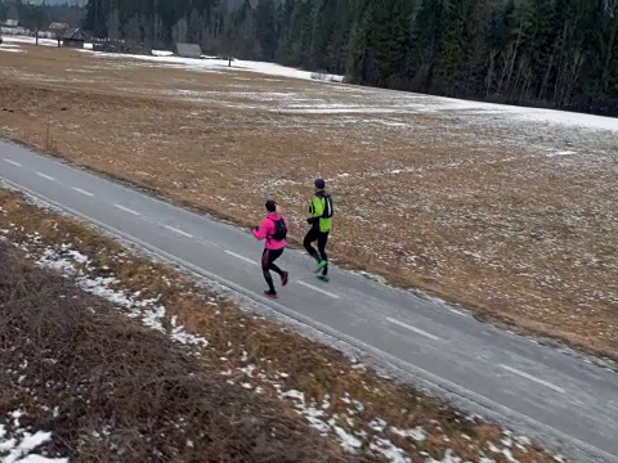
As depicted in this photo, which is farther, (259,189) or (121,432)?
(259,189)

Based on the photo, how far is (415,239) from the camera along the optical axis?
1795 cm

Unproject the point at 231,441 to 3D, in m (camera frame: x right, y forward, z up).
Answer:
(-1.03, 6.93, -2.78)

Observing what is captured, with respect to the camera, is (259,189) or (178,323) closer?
(178,323)

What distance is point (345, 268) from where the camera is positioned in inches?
496

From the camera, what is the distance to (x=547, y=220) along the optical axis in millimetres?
22053

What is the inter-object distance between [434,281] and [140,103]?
110 feet

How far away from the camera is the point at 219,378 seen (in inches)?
318

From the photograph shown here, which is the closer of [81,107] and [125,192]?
[125,192]

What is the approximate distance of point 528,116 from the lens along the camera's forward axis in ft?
206

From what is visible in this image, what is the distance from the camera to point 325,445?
6996mm

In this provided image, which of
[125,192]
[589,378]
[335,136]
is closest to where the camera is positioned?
[589,378]

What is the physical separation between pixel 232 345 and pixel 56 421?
2.91 metres

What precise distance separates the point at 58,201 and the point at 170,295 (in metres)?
6.61

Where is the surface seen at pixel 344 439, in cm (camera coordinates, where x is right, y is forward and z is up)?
(47, 721, -282)

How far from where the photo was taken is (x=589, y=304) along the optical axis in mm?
14258

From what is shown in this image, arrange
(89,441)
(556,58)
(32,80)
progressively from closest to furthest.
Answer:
1. (89,441)
2. (32,80)
3. (556,58)

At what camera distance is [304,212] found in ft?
63.2

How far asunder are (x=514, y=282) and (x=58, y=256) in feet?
39.6

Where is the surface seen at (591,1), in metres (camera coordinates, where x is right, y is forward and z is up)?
(40.44, 78.23, 32.99)

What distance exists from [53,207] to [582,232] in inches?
738

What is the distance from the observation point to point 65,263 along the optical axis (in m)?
11.4

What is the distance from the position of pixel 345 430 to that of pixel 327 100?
5683cm
